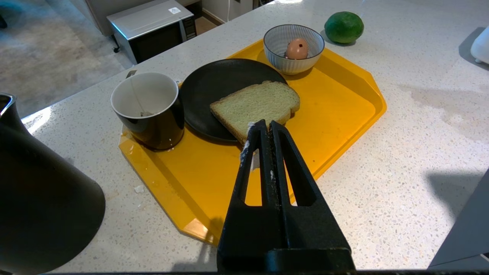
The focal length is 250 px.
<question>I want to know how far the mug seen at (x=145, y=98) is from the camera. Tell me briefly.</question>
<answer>About 38.1 centimeters.</answer>
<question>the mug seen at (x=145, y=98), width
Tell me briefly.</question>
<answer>Roughly 11.3 centimeters.</answer>
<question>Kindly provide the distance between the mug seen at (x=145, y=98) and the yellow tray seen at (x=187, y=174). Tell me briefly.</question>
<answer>Close to 13.3 centimeters.</answer>
